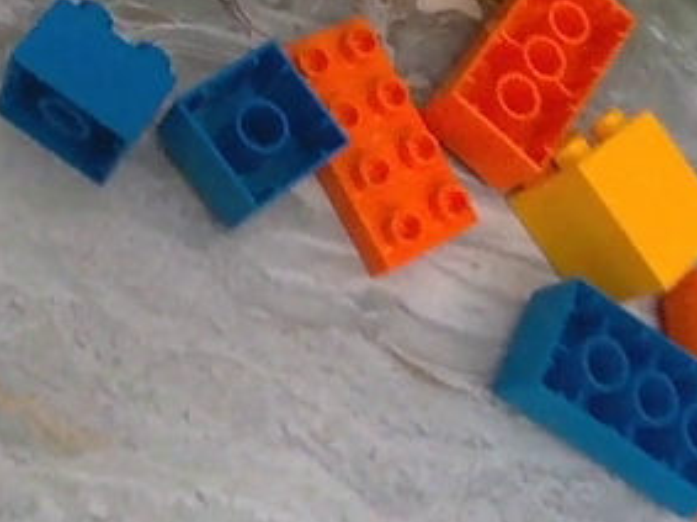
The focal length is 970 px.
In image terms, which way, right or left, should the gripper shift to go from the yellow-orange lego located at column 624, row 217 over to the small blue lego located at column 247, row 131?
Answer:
left
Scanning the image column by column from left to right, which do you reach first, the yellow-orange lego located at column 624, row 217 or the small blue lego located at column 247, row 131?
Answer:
the small blue lego
